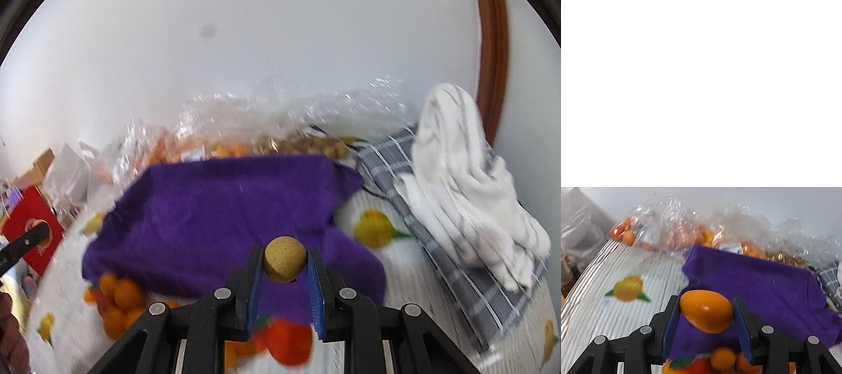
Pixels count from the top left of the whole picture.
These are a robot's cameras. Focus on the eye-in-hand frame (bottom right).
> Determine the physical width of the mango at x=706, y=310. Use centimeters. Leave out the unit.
4.1
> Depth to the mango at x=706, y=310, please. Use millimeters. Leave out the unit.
102
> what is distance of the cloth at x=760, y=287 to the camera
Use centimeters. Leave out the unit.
33.4
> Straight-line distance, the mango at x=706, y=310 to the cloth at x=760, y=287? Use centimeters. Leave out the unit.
26.2
